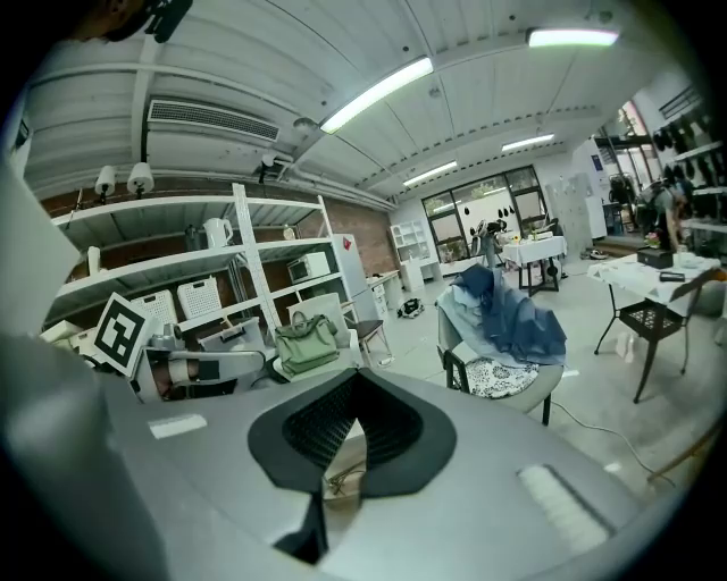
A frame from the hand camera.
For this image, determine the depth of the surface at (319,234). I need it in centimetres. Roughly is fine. The surface at (319,234) sits about 204 centimetres away.
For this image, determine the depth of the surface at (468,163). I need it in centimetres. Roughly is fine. The surface at (468,163) sits about 324 centimetres away.
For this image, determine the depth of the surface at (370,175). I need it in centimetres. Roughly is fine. The surface at (370,175) sits about 330 centimetres away.
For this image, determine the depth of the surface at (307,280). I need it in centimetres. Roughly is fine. The surface at (307,280) sits about 177 centimetres away.
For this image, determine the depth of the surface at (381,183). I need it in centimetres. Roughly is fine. The surface at (381,183) sits about 339 centimetres away.
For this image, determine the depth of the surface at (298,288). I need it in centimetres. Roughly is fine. The surface at (298,288) sits about 150 centimetres away.
